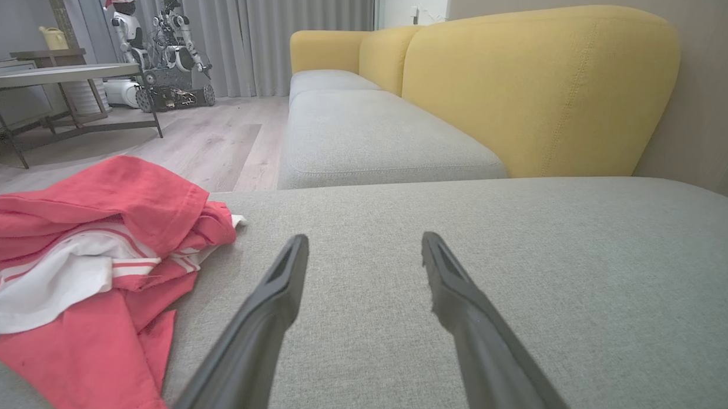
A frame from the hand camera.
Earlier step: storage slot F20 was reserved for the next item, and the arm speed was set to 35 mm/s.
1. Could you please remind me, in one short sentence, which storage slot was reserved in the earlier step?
Storage slot F20 was reserved.
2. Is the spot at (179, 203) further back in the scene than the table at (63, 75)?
No.
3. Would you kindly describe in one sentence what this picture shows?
Two dark gripper fingers reach over a grey sofa seat with a yellow backrest, with a crumpled red and white cloth item on the left and robotic machines near a curtain in the background.
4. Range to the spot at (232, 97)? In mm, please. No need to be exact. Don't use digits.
Three thousand three hundred ninety-four millimetres.
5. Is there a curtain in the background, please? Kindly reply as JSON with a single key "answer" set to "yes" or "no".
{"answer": "yes"}
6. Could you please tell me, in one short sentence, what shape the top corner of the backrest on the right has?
The top corner of the backrest is rounded.
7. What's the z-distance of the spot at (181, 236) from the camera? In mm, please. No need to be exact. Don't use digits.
Two hundred forty-six millimetres.
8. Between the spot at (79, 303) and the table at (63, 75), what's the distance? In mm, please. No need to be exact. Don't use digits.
One thousand nine hundred forty-four millimetres.
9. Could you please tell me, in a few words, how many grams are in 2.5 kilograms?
2,500 grams
